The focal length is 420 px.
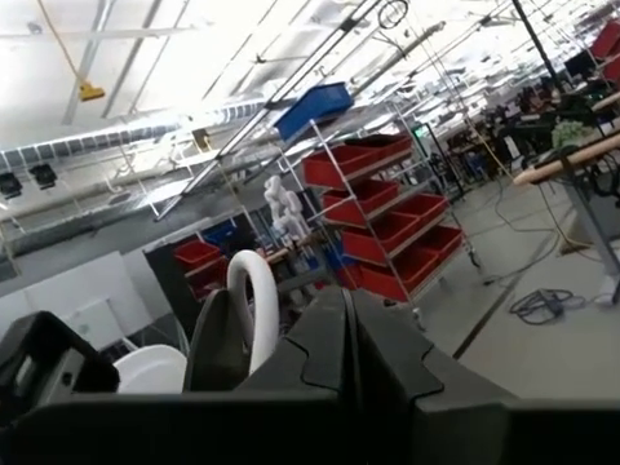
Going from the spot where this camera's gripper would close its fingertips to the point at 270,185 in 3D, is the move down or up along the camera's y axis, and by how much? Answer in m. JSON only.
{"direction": "up", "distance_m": 0.418}

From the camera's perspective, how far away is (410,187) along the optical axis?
348.6 cm

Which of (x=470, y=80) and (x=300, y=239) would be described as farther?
(x=470, y=80)

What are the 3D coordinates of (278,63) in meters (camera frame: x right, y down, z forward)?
(-0.368, -1.953, 4.831)

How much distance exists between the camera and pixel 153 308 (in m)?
4.733

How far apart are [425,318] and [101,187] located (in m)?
3.786

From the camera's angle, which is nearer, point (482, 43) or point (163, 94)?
point (163, 94)

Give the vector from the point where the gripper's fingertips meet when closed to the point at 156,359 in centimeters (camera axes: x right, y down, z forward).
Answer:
(-66.8, 52.8, 166.8)

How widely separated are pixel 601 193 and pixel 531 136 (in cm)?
47.2

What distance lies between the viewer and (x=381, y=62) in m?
5.075

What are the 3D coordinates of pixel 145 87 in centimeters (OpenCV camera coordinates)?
(-155.3, -136.9, 390.6)

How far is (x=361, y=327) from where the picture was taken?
0.085 m

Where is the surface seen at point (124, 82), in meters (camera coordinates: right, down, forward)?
(-1.652, -1.340, 3.688)

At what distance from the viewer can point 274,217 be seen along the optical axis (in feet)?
11.834

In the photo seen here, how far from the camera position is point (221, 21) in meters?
3.634

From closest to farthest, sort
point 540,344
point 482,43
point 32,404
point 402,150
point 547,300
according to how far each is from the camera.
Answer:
1. point 32,404
2. point 540,344
3. point 547,300
4. point 402,150
5. point 482,43

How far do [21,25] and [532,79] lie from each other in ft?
16.304

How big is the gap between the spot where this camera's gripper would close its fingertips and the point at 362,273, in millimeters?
3288

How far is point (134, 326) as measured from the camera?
4550 millimetres

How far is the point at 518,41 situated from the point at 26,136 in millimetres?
5149

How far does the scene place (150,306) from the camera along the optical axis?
186.23 inches

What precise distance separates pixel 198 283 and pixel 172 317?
2.163 ft

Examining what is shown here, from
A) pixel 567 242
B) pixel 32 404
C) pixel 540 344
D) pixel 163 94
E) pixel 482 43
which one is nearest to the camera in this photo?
pixel 32 404

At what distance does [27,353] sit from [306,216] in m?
3.316

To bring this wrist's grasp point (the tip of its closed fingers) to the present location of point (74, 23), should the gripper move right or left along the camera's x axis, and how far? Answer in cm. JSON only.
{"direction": "left", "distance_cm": 163.2}

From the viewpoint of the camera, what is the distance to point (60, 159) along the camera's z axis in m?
3.810
